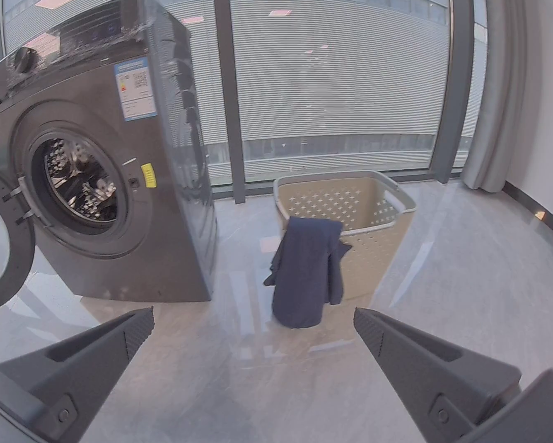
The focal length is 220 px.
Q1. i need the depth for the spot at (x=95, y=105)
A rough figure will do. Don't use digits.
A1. eleven inches

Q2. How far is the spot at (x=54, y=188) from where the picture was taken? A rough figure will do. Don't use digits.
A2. seventeen inches

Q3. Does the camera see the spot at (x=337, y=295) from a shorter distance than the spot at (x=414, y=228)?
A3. yes

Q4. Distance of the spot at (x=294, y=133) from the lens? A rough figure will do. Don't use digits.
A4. forty-seven inches

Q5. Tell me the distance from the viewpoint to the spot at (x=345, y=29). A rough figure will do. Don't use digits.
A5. thirty-five inches

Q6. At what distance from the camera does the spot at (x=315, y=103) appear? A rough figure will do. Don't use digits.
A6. forty-three inches

